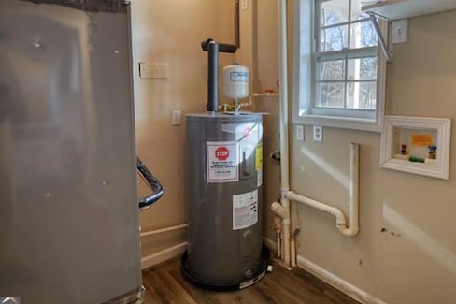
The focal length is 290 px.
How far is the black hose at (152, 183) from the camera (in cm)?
110.8
